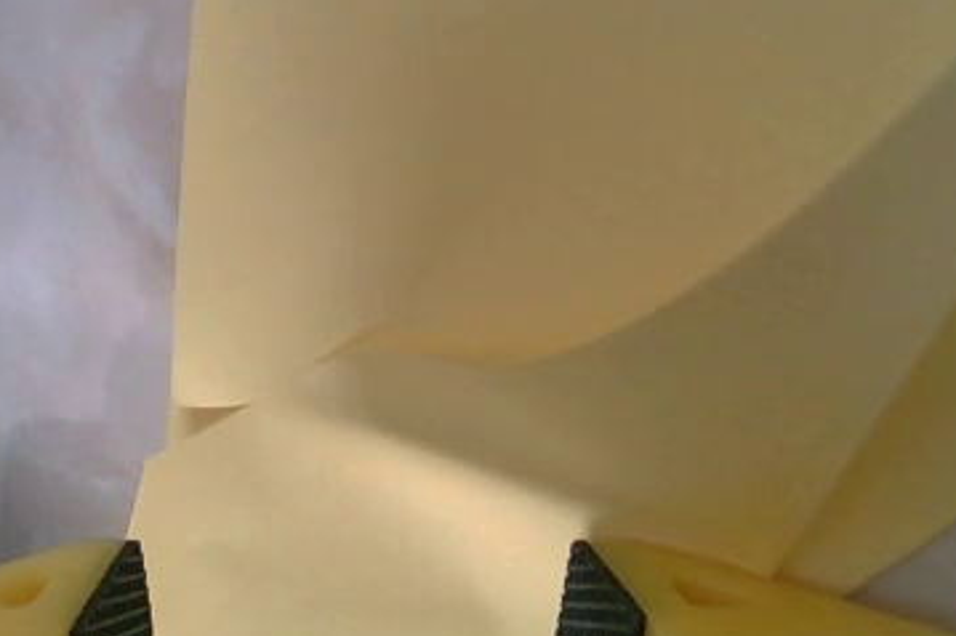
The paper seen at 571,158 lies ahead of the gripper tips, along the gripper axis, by 0.009 m.
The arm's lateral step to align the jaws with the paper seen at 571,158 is 0.017 m right.
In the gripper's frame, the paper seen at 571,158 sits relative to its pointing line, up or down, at 0.038 m up.
